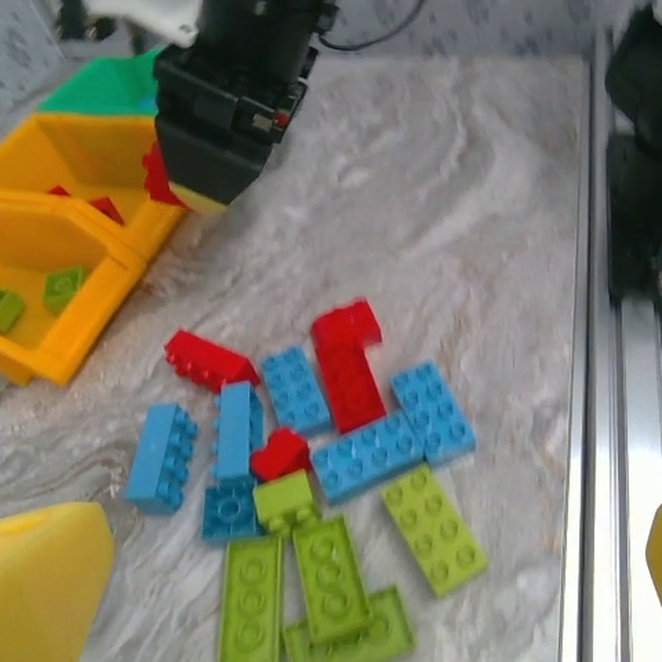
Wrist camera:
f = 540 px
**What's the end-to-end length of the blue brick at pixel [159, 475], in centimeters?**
That's around 6.8 centimeters.

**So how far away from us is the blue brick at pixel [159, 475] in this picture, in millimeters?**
The blue brick at pixel [159, 475] sits about 321 millimeters away.

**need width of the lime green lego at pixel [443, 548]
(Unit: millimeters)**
About 31 millimeters across.

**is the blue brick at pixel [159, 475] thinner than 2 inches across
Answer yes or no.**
yes

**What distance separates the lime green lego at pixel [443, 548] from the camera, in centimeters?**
28.7 centimeters.

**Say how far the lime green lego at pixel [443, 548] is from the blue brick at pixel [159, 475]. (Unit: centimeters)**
It comes to 17.1 centimeters.

